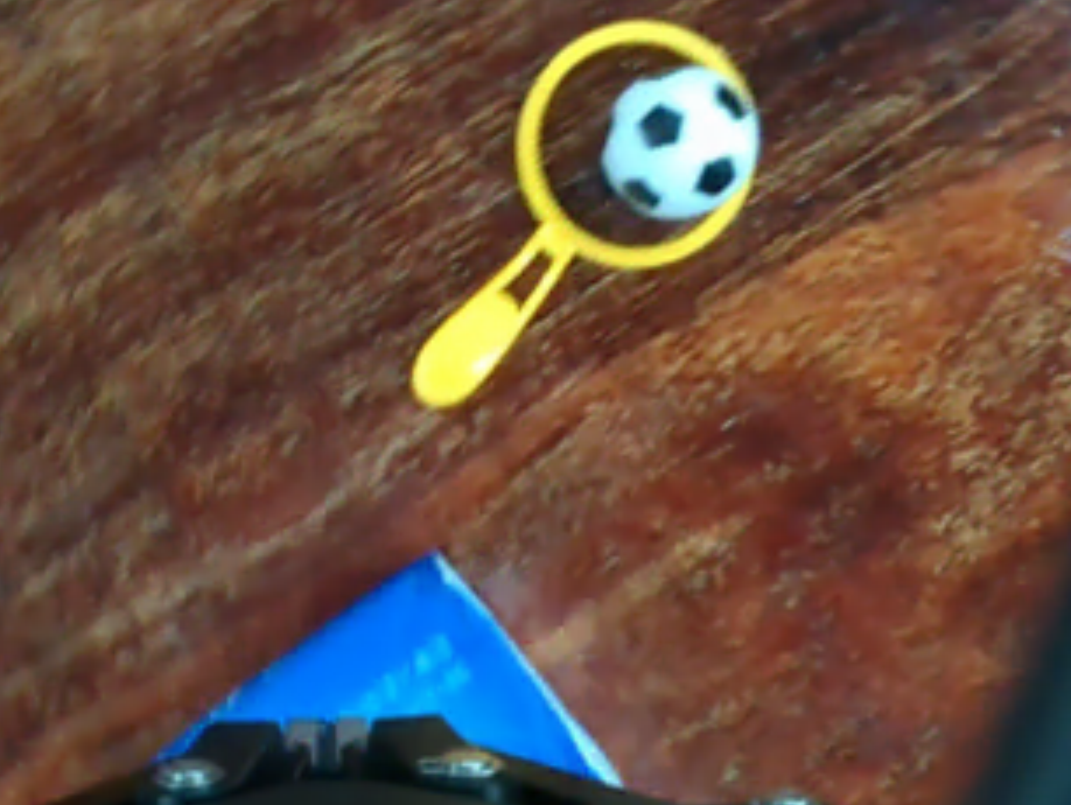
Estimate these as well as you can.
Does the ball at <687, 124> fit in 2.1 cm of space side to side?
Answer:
Nope.
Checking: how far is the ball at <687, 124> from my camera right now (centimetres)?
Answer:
Estimated at 36.3 cm.
